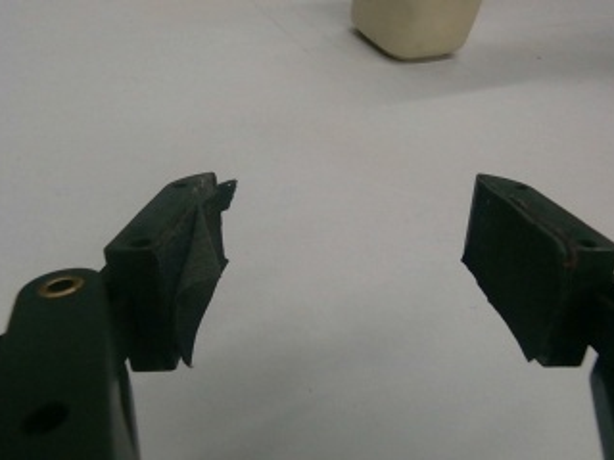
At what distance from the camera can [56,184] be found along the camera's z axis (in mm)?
191

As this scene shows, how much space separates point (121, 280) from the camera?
3.00 inches

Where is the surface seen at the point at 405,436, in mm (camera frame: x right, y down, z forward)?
(32, 66, 132)

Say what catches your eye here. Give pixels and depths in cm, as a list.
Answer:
- cup (415, 23): 29.8 cm

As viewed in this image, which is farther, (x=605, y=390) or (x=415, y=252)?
(x=415, y=252)

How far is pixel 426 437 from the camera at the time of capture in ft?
0.433

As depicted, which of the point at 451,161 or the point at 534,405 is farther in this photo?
the point at 451,161

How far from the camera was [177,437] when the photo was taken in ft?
0.410

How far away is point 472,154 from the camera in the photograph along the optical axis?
250 millimetres

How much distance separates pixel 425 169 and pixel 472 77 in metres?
0.144

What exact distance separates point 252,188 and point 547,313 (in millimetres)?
150

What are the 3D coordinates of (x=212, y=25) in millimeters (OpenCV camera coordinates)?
(-74, -161, 331)

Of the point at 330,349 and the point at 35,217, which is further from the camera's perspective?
the point at 35,217

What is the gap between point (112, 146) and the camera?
0.214 m

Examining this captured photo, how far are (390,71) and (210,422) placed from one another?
274 mm

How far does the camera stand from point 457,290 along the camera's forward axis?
17.6 centimetres

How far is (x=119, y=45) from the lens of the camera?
0.290 meters

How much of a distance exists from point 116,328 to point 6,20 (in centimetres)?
32.5
